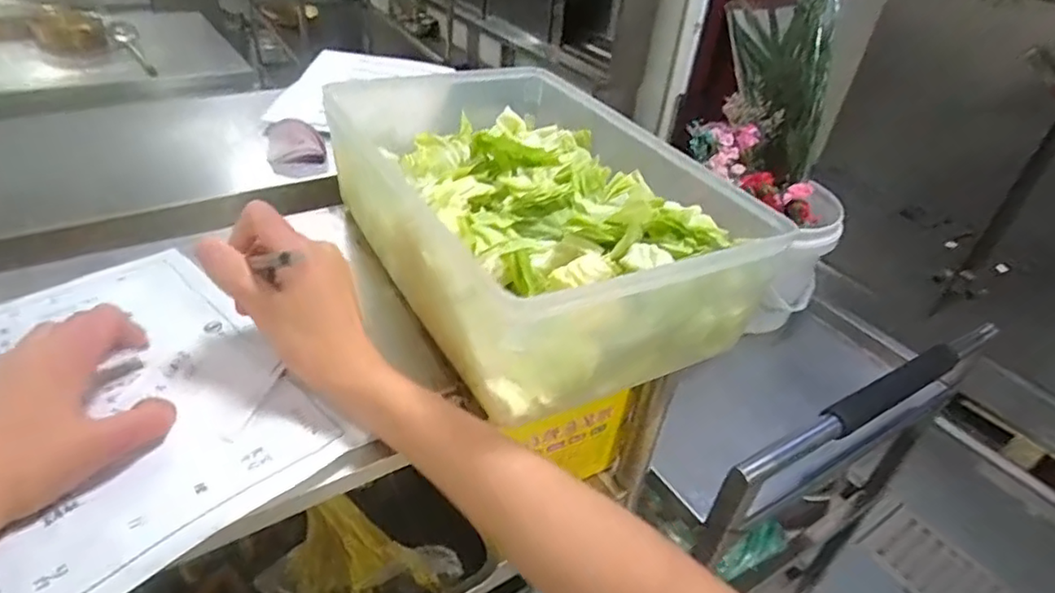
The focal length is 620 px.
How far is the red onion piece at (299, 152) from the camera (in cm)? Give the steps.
Opposite edges: (266, 151), (327, 151)
Physical span ≈ 6.9 cm
Span in the image = 327 - 266 = 61 px
Depth = focal length × physical span / span in the image = 620 × 6.9 / 61 = 70.1 cm
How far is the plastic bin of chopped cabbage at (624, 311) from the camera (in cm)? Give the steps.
Opposite edges: (361, 230), (805, 230)
Physical span ≈ 39.1 cm
Span in the image = 805 - 361 = 444 px
Depth = focal length × physical span / span in the image = 620 × 39.1 / 444 = 54.6 cm
